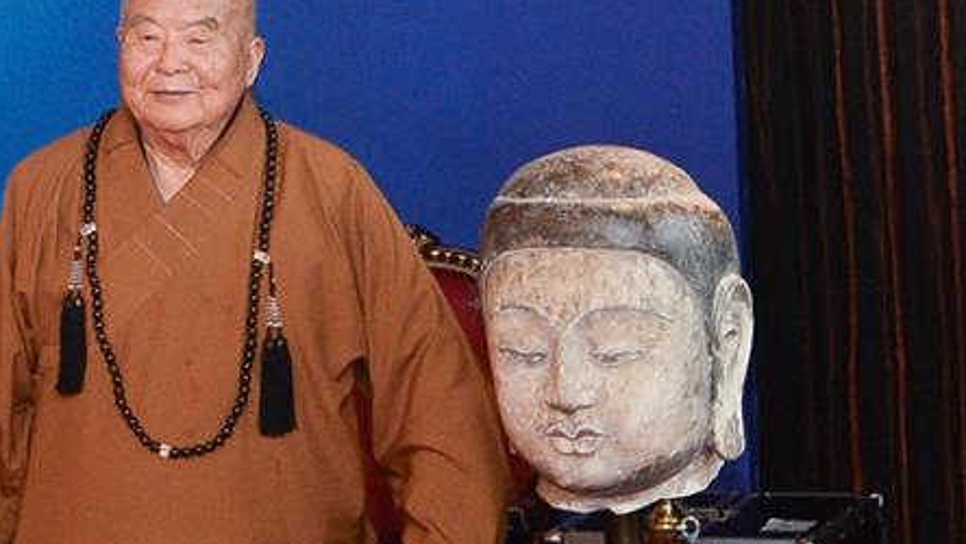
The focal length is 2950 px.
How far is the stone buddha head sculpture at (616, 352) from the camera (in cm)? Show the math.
Opposite edges: (616, 145), (616, 513)
Actual span ≈ 38.1 cm
Span in the image = 513 − 145 = 368 px
Depth = focal length × actual span ÷ span in the image = 2950 × 38.1 ÷ 368 = 305.4 cm
